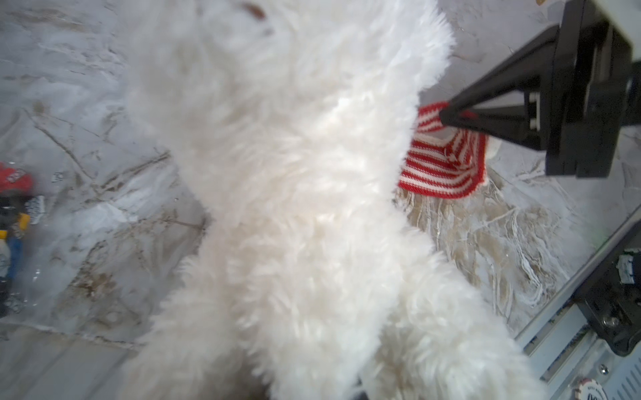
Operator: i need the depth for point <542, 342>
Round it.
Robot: It's roughly 25 cm from the lens.
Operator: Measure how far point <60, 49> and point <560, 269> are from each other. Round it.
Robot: Close to 61 cm.
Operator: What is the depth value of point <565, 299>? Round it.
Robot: The camera is 27 cm from point <565, 299>.
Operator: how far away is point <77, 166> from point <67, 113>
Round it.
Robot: Around 5 cm, point to point.
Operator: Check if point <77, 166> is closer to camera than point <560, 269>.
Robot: Yes
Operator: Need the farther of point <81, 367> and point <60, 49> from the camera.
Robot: Point <60, 49>, I'd say.
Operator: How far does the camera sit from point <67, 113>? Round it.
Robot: The camera is 21 cm from point <67, 113>.
